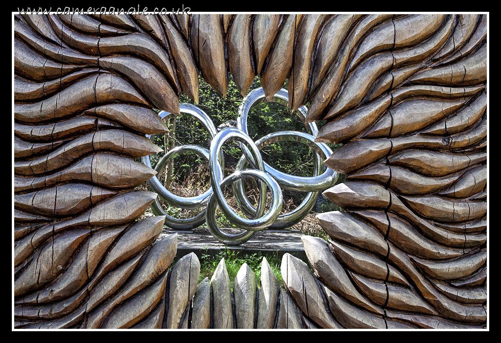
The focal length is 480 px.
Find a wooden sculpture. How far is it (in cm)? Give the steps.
Position in the image: (343, 86)
Edge pixels: (13, 167), (487, 170)
Size in the image = sqrt((487 - 13)^2 + (170 - 167)^2) = 474 px
Physical size: about 171.5 cm
Distance = focal length * physical size / size in the image = 480 * 171.5 / 474 = 173.7 cm
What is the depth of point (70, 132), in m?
1.734
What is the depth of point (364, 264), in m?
1.742
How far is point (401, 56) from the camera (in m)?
1.760
